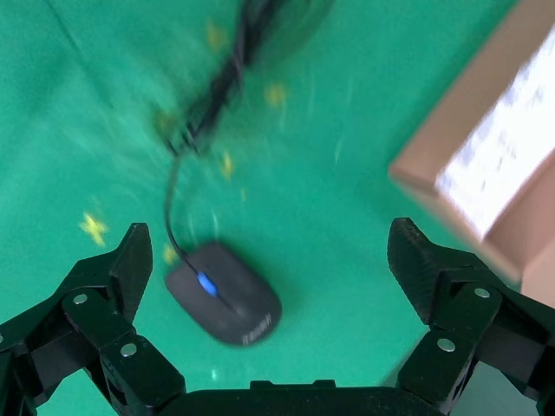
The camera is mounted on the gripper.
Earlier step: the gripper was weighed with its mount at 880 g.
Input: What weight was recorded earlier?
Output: The recorded weight was 880 g.
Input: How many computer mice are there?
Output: There is one computer mouse.
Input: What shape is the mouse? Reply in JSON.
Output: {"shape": "oval"}
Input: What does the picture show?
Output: A black gripper is over a green surface with yellow marks, where a dark wired computer mouse lies near an open brown box.
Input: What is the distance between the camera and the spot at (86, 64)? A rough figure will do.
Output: 202 millimetres
